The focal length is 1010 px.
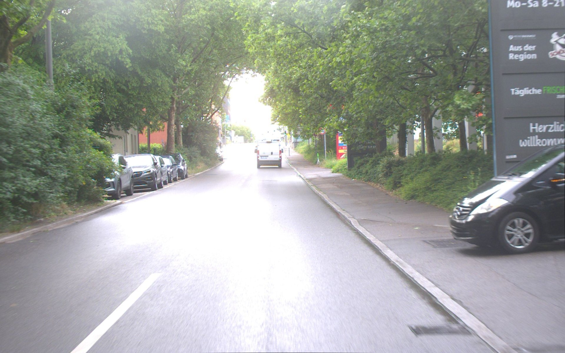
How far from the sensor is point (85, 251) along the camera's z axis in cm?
1639

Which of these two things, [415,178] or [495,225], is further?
[415,178]

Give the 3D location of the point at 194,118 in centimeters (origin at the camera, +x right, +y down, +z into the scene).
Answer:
(-636, -400, 7450)

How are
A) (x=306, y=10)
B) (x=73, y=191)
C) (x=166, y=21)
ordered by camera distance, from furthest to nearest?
(x=166, y=21), (x=306, y=10), (x=73, y=191)

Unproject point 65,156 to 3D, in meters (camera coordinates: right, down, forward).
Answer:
(-4.85, -0.36, 22.67)

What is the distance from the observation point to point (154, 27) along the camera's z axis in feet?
194

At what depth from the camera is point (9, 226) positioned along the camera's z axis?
19404 millimetres

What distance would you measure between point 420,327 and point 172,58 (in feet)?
180

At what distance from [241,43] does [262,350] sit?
66745mm

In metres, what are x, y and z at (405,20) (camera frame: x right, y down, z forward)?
(3.02, -3.67, 24.38)

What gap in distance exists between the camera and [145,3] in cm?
5904

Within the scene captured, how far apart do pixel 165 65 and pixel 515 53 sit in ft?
147

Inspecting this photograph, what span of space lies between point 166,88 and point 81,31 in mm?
6160

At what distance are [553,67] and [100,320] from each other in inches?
560

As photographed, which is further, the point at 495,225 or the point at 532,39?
the point at 532,39

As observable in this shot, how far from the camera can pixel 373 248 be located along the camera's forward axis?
54.7 feet

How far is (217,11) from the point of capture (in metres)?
61.4

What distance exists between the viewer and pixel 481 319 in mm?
9397

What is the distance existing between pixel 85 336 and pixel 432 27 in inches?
719

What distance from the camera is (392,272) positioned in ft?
43.6

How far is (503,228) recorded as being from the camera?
14.1 meters

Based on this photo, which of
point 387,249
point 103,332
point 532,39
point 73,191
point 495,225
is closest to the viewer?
point 103,332

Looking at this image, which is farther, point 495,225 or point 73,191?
point 73,191
